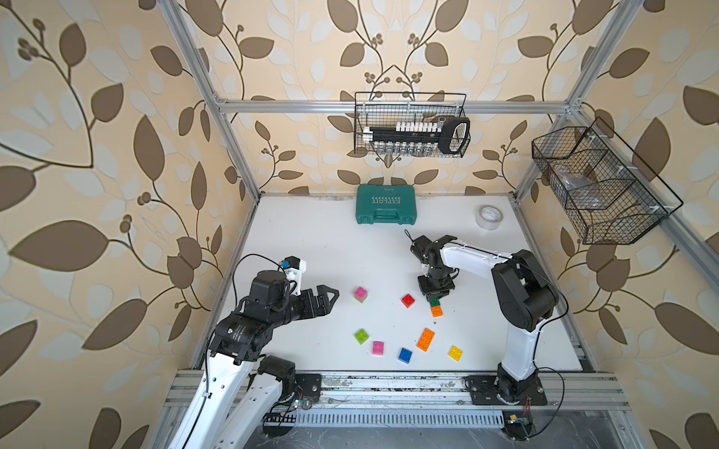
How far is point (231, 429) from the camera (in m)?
0.522
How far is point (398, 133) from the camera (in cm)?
83.3
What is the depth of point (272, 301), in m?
0.540
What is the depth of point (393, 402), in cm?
74.5
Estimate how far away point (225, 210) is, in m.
1.043
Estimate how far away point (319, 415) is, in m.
0.720
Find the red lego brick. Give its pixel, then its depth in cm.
(407, 300), 90.5 cm
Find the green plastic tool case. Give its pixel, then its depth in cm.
(375, 204), 114.1 cm
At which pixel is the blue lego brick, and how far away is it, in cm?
(405, 354), 80.2 cm
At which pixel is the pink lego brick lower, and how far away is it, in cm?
(378, 347), 81.5 cm
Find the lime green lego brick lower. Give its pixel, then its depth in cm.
(361, 336), 83.5 cm
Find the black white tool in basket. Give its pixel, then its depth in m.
(450, 135), 0.848 m
